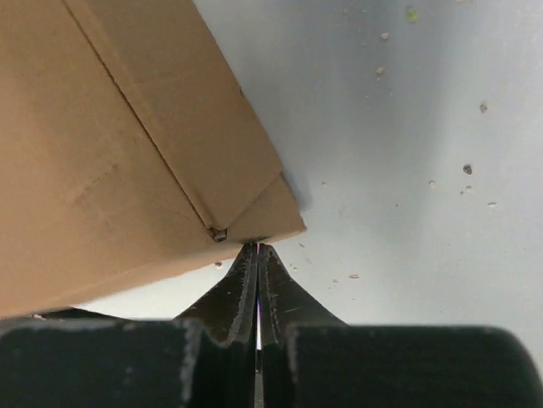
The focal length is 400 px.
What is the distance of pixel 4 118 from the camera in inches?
5.35

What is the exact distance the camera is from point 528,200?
0.129 metres

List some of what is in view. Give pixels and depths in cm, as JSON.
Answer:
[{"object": "box", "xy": [86, 157], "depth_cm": 12.6}]

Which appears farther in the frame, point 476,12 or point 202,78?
point 202,78

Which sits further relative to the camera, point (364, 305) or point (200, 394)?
point (364, 305)

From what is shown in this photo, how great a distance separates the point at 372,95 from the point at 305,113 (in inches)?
0.98

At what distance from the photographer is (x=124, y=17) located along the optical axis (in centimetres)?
11.4

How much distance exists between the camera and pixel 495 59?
0.116 m

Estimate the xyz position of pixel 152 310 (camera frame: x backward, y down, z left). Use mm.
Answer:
(-246, 66, 74)

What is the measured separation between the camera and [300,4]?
131mm

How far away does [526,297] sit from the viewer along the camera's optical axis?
0.473 ft

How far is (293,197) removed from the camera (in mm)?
163

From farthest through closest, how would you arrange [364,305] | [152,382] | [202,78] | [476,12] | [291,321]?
[364,305]
[202,78]
[476,12]
[291,321]
[152,382]

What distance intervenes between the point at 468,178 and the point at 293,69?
70 mm

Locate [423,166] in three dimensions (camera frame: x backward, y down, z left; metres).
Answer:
(-0.138, -0.013, -0.052)

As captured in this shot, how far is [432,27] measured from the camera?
0.119m

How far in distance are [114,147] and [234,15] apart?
0.210 ft

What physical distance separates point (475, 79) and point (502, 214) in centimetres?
4.6
